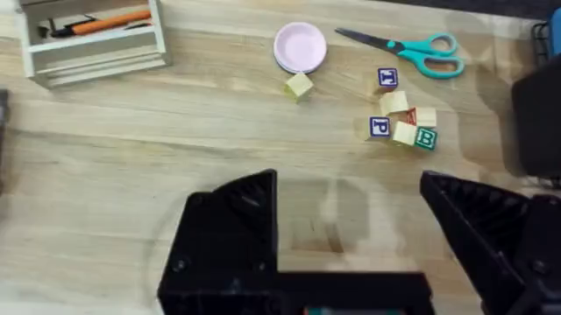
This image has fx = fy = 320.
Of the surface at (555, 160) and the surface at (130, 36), the surface at (555, 160) is higher.
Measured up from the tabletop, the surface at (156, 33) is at 4.2 cm.
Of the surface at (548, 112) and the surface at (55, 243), the surface at (548, 112) is higher.
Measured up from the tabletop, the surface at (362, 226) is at 0.0 cm.
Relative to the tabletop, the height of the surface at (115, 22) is 1.7 cm.
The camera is 46.5 cm above the tabletop.
